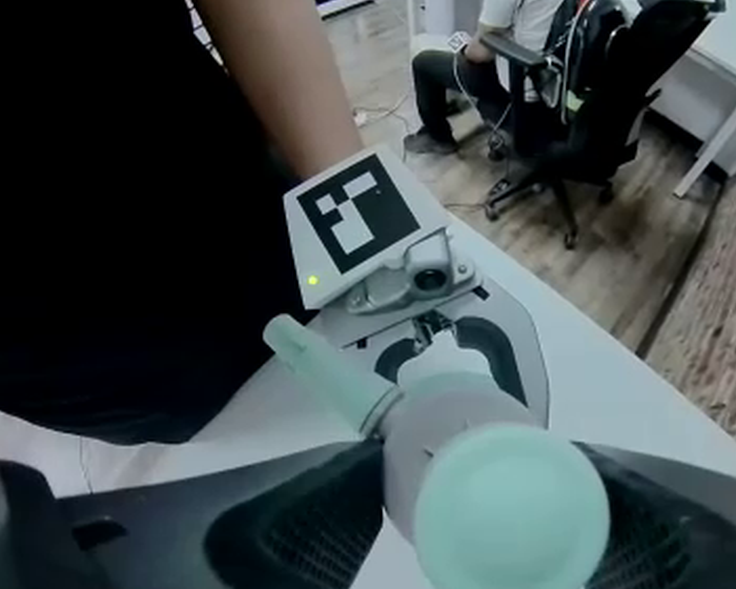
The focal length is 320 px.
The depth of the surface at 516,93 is 799 millimetres.
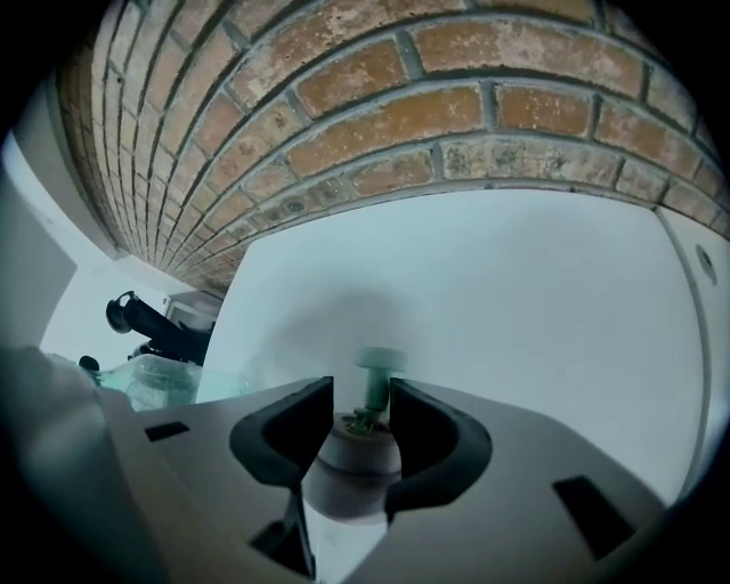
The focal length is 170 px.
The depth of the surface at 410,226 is 194 millimetres.
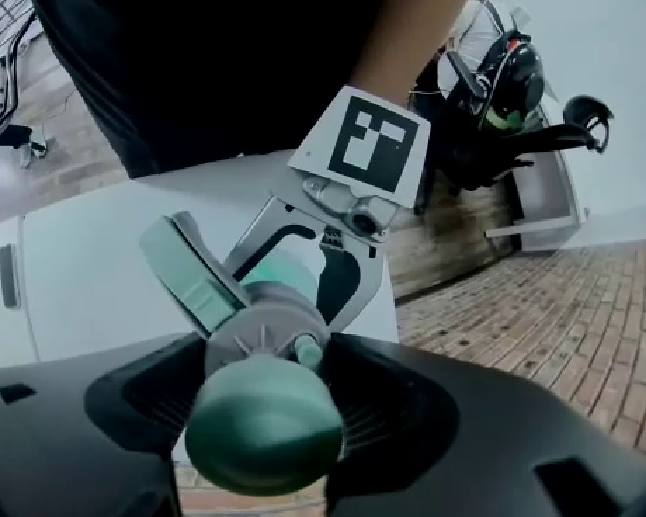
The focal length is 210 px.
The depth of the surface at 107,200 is 250 millimetres.
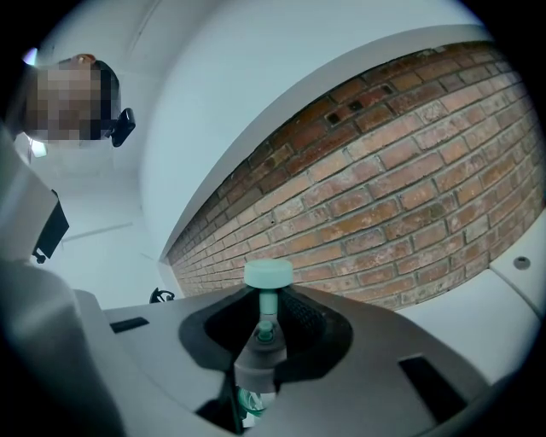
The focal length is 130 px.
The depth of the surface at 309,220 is 391 millimetres.
